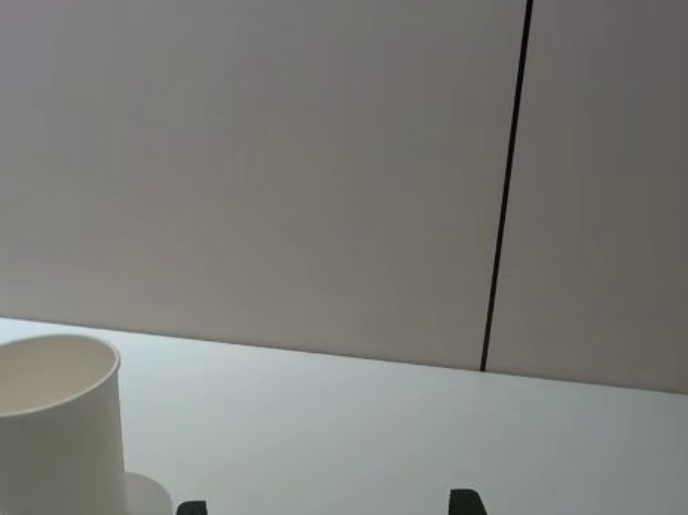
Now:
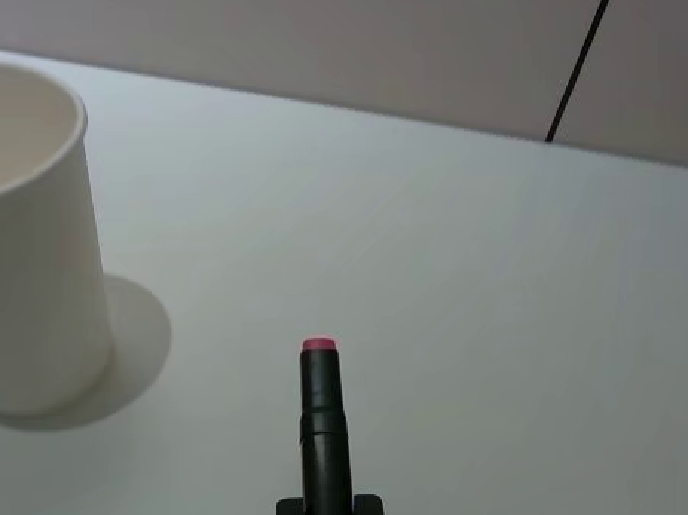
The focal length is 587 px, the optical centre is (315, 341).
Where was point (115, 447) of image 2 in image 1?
out of view
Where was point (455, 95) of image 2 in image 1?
[404, 340]
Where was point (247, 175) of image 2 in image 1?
[243, 402]
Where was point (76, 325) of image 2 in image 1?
[99, 496]
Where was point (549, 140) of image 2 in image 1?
[482, 369]
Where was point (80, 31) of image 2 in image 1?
[137, 310]
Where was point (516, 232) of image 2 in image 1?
[445, 435]
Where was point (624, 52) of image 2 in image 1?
[517, 304]
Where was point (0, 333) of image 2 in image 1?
[49, 496]
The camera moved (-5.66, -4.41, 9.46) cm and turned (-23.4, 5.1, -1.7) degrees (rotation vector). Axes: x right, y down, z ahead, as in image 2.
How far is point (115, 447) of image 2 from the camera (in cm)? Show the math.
Match in image 1: out of view, so can't triangulate
Estimated depth ≈ 23.4 cm
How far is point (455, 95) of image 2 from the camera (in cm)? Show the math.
Match in image 1: (404, 340)
Lens distortion: small
With the camera's turn undone = (404, 340) rotated by (23.4, -5.1, 1.7) degrees = (360, 89)
Parallax in x = 360 − 455 = -95 px
Pixels from centre = 360 − 315 = 45 px
Depth = (focal length × move right − pixels from centre × move ahead) ÷ parallax = (587 × (-5.66) − 45 × 9.46) ÷ (-95) = (-3322.42 − 425.7) ÷ (-95) = -3748.12 ÷ (-95) = 39.5 cm
